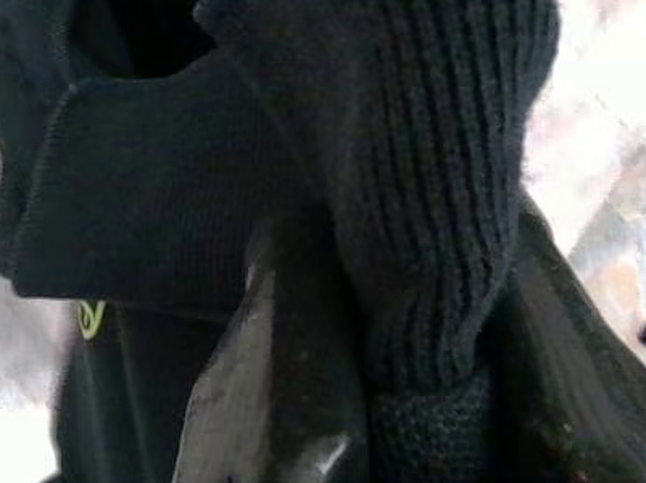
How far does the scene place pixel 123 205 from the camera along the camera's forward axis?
0.410 feet

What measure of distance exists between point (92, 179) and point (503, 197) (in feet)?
0.312

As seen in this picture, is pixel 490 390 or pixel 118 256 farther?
pixel 118 256

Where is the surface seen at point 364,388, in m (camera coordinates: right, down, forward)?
(0.004, 0.014, 0.063)

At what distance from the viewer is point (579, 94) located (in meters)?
1.115

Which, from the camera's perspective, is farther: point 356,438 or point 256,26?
point 256,26

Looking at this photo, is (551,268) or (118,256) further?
(118,256)

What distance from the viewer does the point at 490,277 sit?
0.061 meters

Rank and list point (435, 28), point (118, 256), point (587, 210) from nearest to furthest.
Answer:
1. point (435, 28)
2. point (118, 256)
3. point (587, 210)

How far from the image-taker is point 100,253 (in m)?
0.130

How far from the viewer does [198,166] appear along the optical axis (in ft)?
0.369

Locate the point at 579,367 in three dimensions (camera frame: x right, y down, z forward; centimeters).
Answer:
(2.3, 1.1, 6.0)

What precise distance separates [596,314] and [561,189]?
1.067m

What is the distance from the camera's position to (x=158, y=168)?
119mm

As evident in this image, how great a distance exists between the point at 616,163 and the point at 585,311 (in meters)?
1.178

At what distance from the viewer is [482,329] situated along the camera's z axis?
6.4 centimetres

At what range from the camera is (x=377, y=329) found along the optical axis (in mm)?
63

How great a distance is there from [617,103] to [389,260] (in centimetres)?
123.2

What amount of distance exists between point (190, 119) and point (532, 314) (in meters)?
0.072

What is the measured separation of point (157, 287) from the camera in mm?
124

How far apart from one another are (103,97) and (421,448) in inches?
3.88

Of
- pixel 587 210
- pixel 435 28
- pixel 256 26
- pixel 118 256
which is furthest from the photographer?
pixel 587 210

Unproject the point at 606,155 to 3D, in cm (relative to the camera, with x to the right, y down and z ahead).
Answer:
(48.0, -14.8, 112.7)
